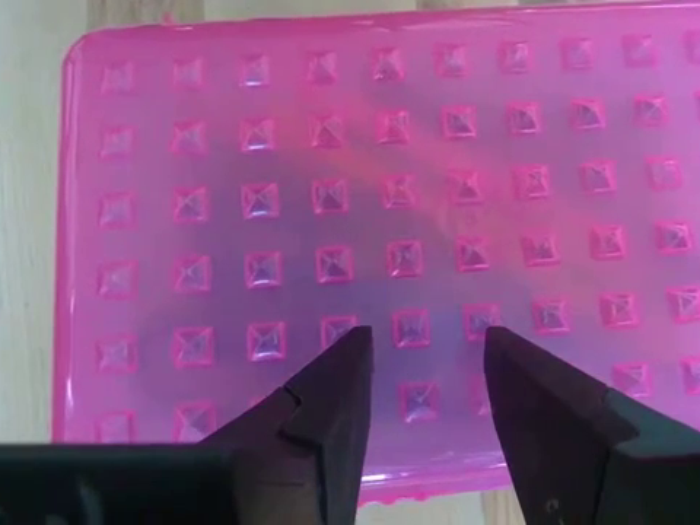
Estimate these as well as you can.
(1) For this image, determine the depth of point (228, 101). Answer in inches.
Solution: Depth: 5.2 in.
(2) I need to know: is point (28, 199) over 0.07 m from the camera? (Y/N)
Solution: Y
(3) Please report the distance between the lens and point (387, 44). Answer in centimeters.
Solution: It's about 13.4 cm away.
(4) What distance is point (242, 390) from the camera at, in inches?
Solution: Around 4.6 in.
